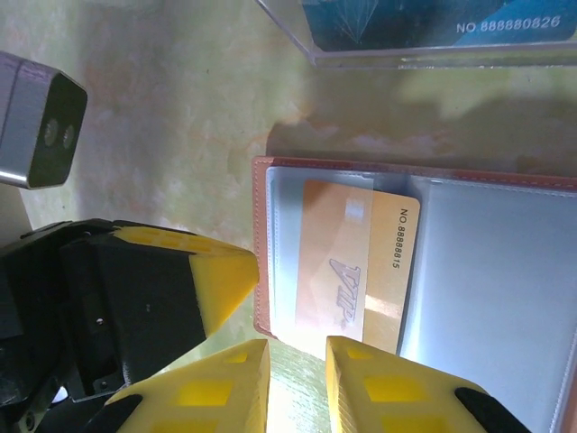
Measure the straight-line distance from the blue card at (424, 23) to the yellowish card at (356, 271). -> 9.8 cm
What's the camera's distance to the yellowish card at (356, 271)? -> 15.4 cm
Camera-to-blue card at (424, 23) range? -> 11.6 cm
